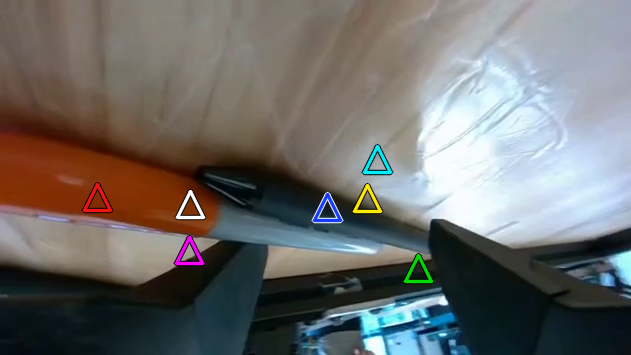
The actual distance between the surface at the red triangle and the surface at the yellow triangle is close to 82 mm.
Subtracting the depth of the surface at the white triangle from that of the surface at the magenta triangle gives 46 mm.
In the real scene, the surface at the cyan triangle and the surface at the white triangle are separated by 53 mm, point to point.
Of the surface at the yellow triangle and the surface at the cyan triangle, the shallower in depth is the surface at the cyan triangle.
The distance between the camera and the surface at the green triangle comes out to 219 mm.
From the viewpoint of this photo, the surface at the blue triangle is 103 mm away.
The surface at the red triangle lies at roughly 65 mm from the camera.
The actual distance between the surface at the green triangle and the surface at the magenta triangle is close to 156 mm.
